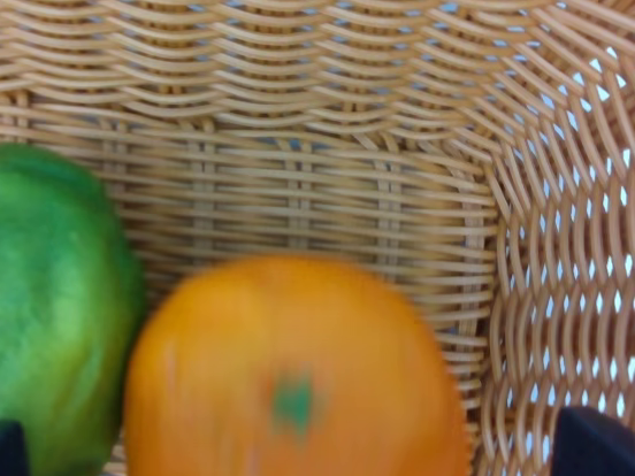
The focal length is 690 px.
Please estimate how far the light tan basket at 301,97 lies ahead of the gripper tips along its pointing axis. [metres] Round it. 0.09
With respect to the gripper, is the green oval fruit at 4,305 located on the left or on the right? left
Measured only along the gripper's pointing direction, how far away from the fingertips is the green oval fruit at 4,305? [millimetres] 15
